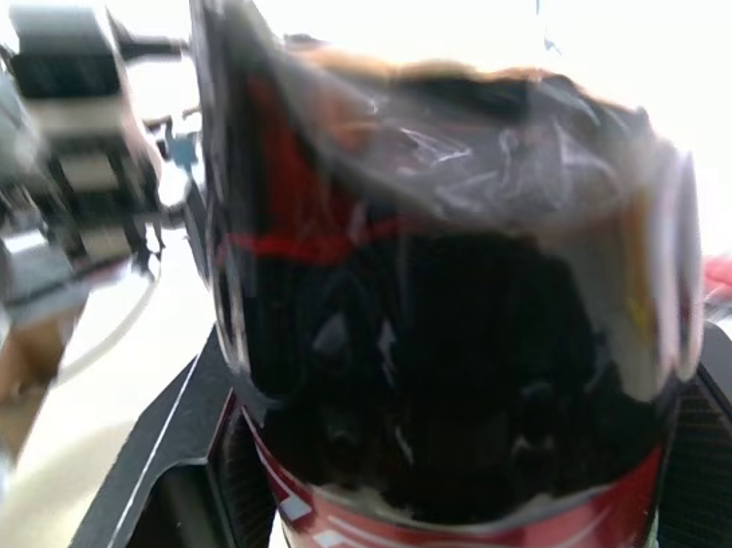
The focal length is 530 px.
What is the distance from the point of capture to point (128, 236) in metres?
0.248

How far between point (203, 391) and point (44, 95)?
20.3 cm

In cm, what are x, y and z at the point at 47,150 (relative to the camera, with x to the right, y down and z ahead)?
(-13.0, -5.0, 21.5)

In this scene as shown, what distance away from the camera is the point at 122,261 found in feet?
0.836

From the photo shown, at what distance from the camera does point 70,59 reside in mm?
208

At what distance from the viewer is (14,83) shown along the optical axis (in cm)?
20.7

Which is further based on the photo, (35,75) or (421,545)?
(35,75)

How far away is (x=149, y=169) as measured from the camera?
0.236 metres

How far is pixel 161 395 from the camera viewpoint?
67mm

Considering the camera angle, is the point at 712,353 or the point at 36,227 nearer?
the point at 712,353

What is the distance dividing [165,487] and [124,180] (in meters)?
0.204

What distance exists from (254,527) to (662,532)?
5.3 cm

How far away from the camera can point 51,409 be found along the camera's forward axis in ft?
1.658

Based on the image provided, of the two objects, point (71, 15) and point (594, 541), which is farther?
point (71, 15)

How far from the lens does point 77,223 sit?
23.3 centimetres

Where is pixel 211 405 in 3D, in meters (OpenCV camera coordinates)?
(-0.019, 0.016, 0.063)

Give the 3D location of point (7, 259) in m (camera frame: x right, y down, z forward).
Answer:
(-0.145, -0.006, 0.212)

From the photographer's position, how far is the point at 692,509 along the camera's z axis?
6.3cm

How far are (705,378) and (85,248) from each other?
245 millimetres

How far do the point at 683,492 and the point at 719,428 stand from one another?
0.034 ft
